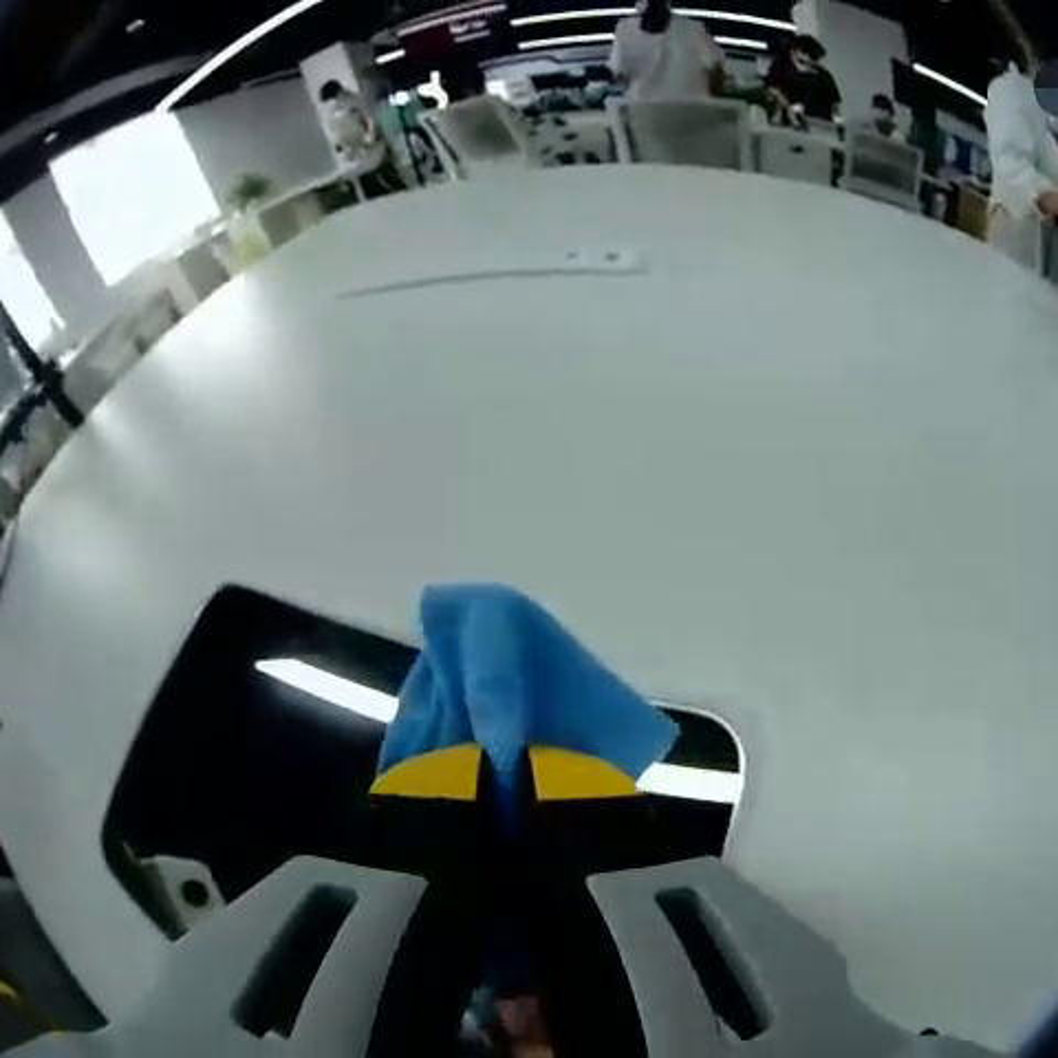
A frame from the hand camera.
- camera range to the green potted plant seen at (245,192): 268 cm
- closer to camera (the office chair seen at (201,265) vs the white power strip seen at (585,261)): The white power strip
